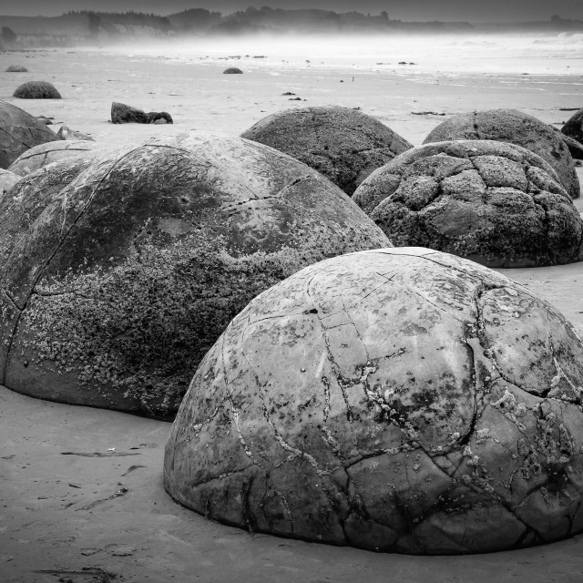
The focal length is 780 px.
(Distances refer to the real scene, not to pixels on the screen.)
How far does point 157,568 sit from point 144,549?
0.41 ft

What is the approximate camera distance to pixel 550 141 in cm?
919

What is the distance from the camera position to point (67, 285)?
12.4 feet

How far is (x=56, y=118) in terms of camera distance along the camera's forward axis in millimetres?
16359

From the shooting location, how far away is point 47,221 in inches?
157

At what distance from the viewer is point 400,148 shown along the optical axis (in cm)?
860

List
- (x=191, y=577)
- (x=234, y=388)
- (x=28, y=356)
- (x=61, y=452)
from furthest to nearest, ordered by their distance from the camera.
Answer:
(x=28, y=356) → (x=61, y=452) → (x=234, y=388) → (x=191, y=577)

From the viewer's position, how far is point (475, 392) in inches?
96.3

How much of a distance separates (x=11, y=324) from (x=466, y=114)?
6.81m

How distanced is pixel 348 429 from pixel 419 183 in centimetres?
460

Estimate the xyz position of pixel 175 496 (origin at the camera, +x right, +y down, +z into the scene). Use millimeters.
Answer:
(-417, 737, 2791)

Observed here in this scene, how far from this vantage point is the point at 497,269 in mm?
6551

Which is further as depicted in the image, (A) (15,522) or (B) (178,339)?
(B) (178,339)

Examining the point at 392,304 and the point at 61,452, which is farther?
the point at 61,452

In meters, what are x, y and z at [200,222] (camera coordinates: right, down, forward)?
(-0.43, -0.32, 3.68)

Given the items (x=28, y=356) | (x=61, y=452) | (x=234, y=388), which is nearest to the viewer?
(x=234, y=388)

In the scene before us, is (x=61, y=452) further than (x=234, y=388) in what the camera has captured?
Yes

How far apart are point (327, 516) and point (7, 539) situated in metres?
1.04

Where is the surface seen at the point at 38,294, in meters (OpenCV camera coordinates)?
(-1.25, 0.02, 3.85)

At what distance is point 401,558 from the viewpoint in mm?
2381

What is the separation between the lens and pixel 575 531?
2.49 m

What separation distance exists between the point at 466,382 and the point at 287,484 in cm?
65

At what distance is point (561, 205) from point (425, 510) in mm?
4926
